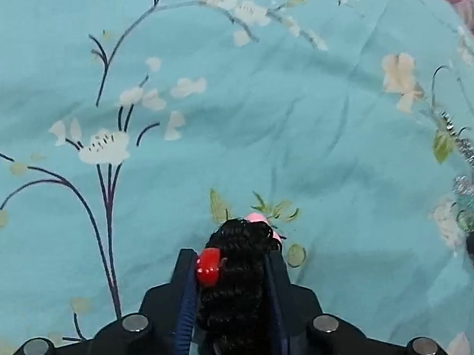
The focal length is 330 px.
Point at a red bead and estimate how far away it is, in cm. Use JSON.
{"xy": [210, 258], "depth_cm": 11.5}
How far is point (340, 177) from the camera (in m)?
0.168
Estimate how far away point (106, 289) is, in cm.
12.5
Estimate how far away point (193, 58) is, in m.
0.170
